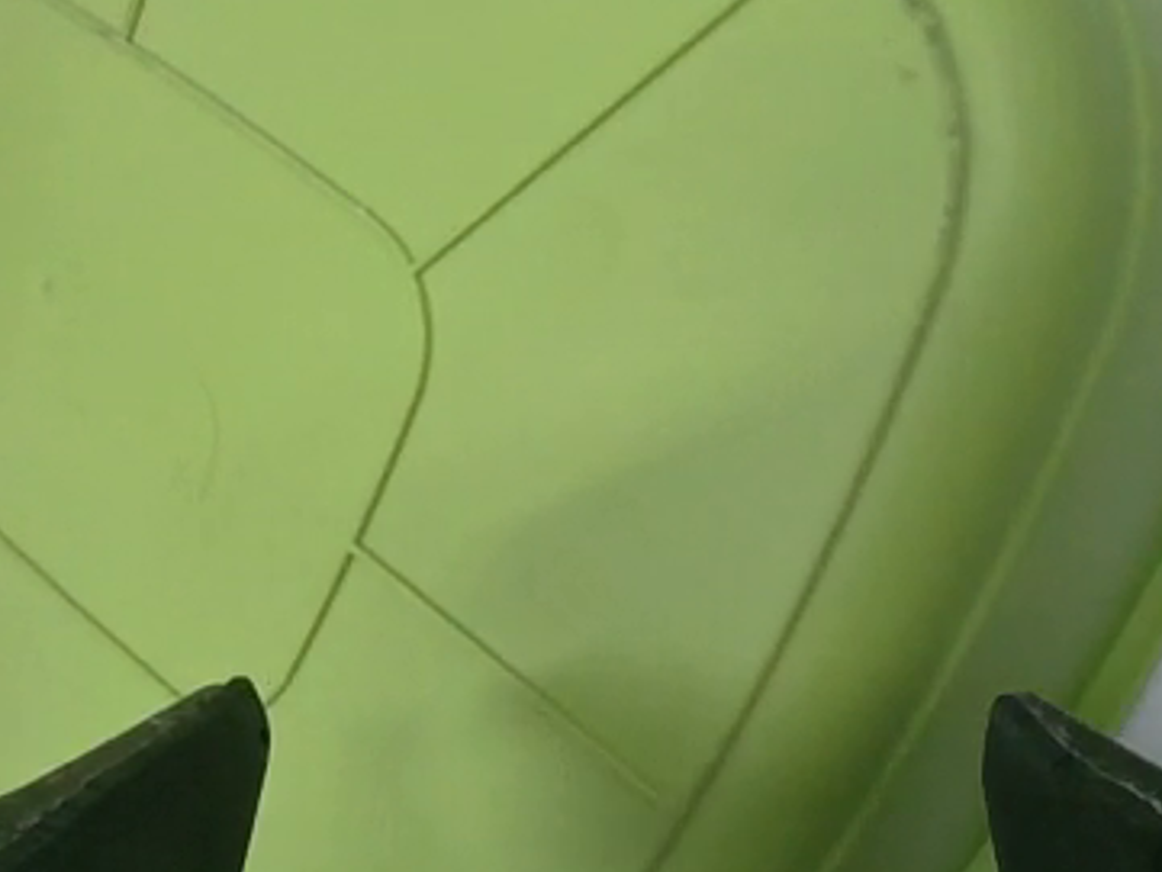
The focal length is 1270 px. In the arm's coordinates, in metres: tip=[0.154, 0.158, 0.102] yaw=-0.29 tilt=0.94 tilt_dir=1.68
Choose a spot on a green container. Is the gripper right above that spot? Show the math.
Green container: pixel (645, 297)
Where the gripper would land: (677, 713)
Error right in the picture: about -0.002 m
Error up in the picture: about 0.054 m
Picture right, in the arm's axes = (cos(yaw), sin(yaw)) = (cos(-0.29), sin(-0.29)) = (0.958, -0.286)
Picture up, in the arm's axes = (-sin(yaw), cos(yaw)) = (0.286, 0.958)
Move = error right * picture right + error up * picture up = -0.002 * (0.958, -0.286) + 0.054 * (0.286, 0.958) = (0.014, 0.052) m
Target = tip + move = (0.154, 0.158) + (0.014, 0.052) = (0.168, 0.210) m
Distance to move = sqrt(0.014^2 + 0.052^2) = 0.054 m
Lined up (within 0.02 m)? 0.054 >= 0.02, so no
